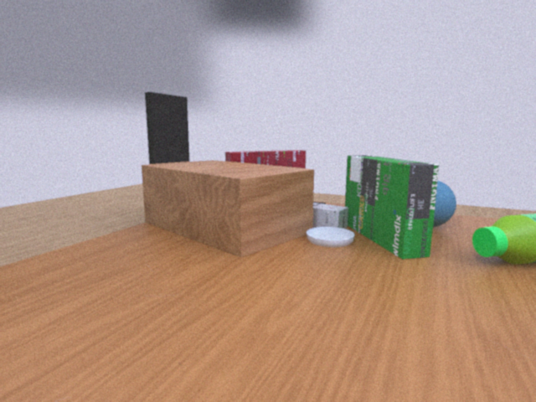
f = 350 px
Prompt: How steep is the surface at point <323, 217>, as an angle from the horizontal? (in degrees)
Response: 90 degrees

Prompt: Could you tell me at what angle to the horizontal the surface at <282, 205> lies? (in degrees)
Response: 90 degrees

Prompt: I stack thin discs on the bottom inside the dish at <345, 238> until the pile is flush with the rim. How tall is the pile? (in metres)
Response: 0.007 m

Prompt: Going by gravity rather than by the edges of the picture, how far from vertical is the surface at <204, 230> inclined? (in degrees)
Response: 0 degrees

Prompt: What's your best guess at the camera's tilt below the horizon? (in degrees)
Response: 11 degrees

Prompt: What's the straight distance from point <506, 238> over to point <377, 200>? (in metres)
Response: 0.133 m

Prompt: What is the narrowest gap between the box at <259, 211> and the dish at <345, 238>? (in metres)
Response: 0.006 m

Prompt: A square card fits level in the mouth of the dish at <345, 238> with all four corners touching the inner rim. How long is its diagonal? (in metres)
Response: 0.056 m

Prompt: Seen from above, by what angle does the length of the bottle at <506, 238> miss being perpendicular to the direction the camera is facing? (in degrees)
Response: 14 degrees

